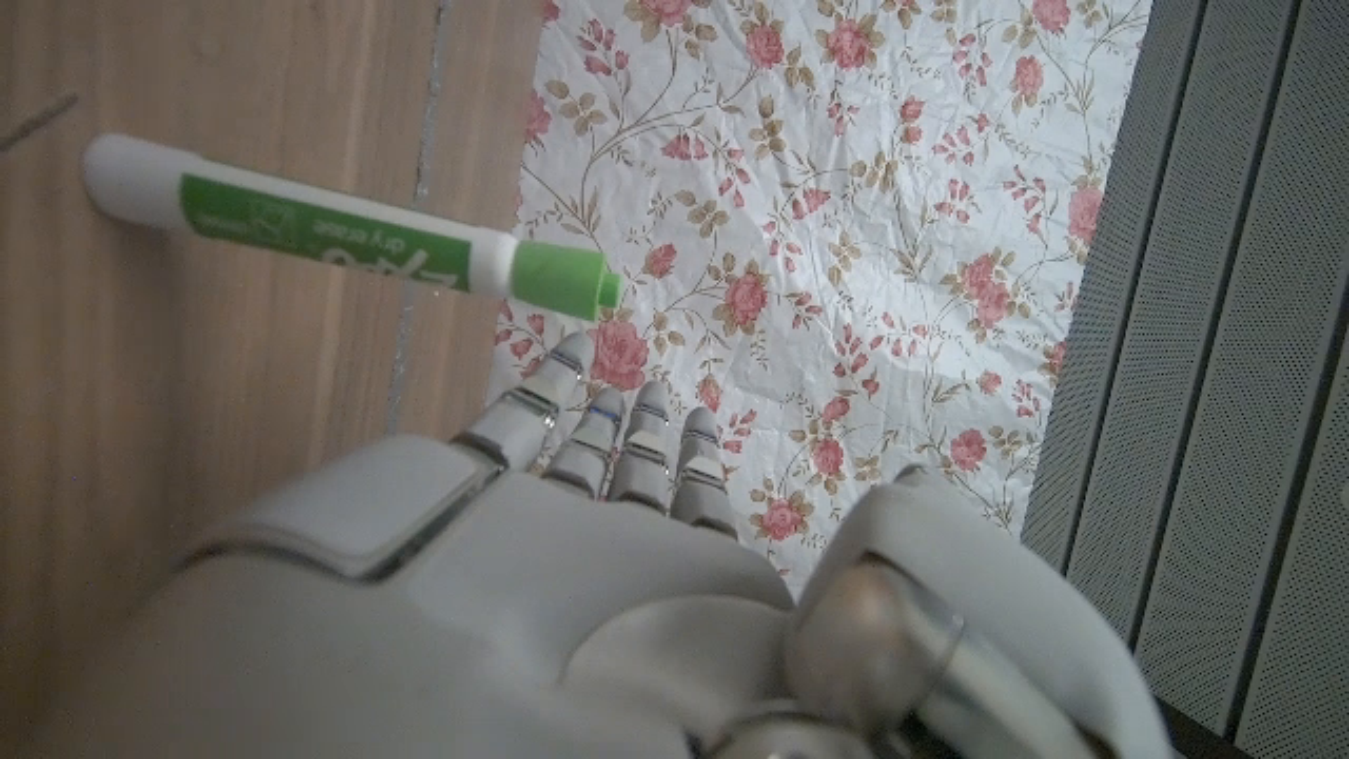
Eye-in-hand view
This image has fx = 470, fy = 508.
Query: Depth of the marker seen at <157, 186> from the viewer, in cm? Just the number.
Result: 10.6
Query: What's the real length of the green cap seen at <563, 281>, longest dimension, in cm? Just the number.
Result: 2.8
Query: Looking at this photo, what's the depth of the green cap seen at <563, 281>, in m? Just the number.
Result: 0.123
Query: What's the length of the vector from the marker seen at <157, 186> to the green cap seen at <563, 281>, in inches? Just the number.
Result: 3.6
